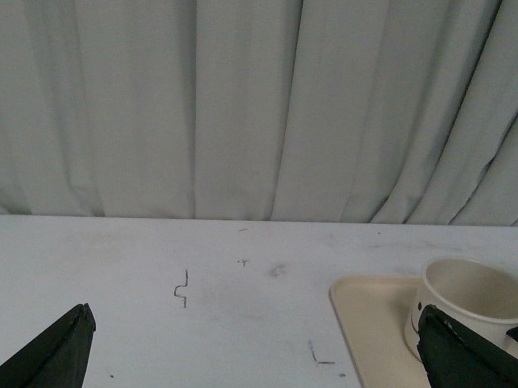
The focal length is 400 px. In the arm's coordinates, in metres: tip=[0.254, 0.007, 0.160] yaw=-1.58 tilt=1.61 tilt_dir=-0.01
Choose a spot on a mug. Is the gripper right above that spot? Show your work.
Mug: at (484, 297)
Going straight down, the gripper lands: below the picture
Error right in the picture ~ 0.274 m
Error up in the picture ~ 0.239 m
Picture right, in the arm's axes = (cos(yaw), sin(yaw)) = (cos(-1.58), sin(-1.58)) = (-0.009, -1.000)
Picture up, in the arm's axes = (-sin(yaw), cos(yaw)) = (1.000, -0.009)
Move = error right * picture right + error up * picture up = 0.274 * (-0.009, -1.000) + 0.239 * (1.000, -0.009) = (0.237, -0.276) m
Target = tip + move = (0.254, 0.007) + (0.237, -0.276) = (0.491, -0.269) m
Length of the move = sqrt(0.237**2 + (-0.276)**2) = 0.364 m
Lined up (within 0.02 m)? 0.364 >= 0.02, so no
